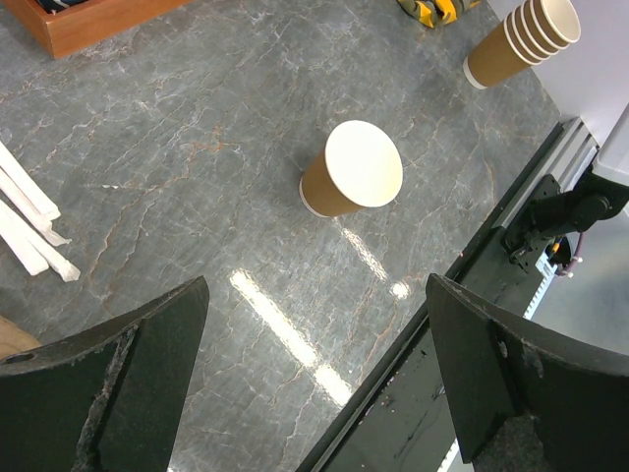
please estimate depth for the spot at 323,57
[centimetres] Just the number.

50.0

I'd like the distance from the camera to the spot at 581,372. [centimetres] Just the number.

6.2

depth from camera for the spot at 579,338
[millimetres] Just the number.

615

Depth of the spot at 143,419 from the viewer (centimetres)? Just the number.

9.6

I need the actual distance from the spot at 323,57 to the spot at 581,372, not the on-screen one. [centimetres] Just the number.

50.9

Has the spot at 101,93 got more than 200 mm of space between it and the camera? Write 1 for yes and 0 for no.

1

